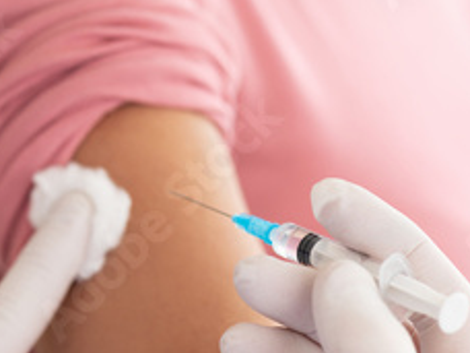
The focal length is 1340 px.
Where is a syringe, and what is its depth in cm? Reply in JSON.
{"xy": [380, 269], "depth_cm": 43.0}
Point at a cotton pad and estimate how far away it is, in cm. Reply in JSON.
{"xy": [102, 207], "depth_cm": 49.9}
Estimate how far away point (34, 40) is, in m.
0.510
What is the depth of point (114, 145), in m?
0.503
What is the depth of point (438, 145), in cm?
61.0
